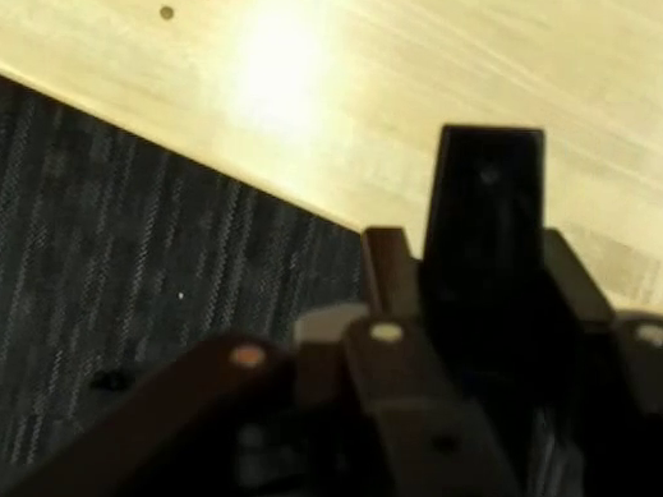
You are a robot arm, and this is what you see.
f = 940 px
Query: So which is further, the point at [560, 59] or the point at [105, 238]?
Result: The point at [105, 238].
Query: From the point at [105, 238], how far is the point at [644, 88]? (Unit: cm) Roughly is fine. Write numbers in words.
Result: One hundred eleven centimetres.
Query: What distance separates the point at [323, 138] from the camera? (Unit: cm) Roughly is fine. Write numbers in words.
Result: Forty-eight centimetres.
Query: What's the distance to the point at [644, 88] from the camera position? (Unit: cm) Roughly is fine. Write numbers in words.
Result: Fifty centimetres.
